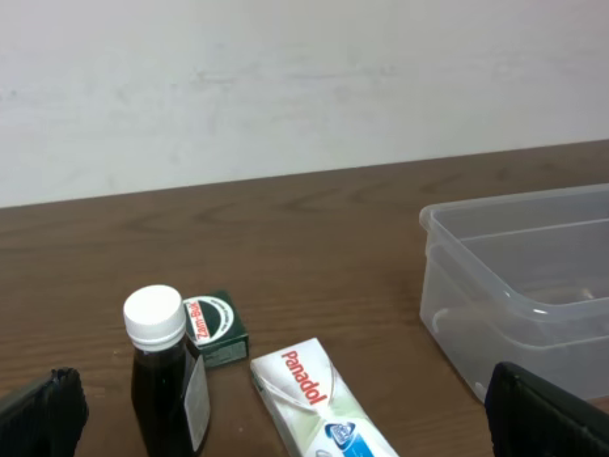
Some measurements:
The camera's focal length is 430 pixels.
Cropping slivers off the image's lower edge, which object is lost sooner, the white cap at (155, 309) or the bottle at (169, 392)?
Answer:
the bottle
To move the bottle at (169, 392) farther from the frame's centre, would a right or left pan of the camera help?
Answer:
right
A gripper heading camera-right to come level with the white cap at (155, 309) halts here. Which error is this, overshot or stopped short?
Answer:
overshot
